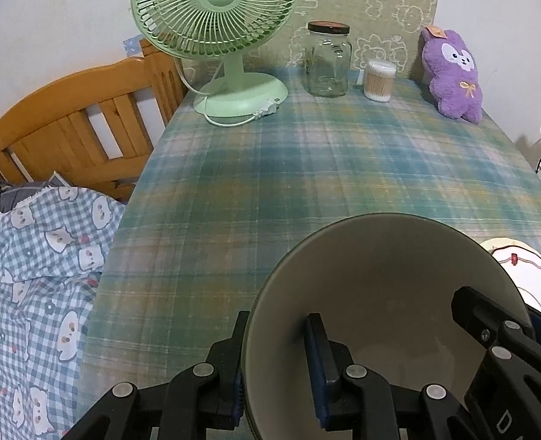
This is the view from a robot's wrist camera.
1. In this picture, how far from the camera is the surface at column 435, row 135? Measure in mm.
~374 millimetres
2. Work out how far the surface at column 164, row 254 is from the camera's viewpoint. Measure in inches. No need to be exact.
~10 inches
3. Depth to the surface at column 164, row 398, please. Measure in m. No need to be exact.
~0.06 metres
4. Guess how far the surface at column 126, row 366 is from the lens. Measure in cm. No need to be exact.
~18 centimetres
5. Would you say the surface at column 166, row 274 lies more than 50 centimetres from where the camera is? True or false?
False
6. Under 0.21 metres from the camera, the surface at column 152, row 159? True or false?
False
